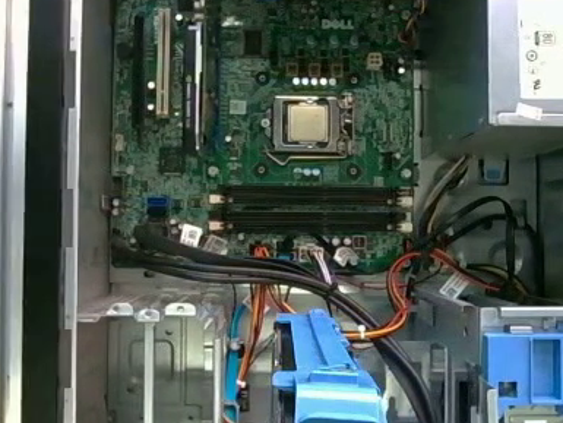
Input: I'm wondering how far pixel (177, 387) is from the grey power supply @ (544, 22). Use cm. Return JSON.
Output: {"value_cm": 38}
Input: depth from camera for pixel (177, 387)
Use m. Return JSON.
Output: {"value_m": 0.47}
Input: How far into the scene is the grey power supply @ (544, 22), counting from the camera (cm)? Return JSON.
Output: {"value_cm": 34}
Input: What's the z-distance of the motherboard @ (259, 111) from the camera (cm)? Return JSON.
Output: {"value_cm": 47}
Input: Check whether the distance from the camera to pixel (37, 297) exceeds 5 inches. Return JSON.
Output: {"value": true}
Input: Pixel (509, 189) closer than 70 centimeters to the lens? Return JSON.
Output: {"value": true}
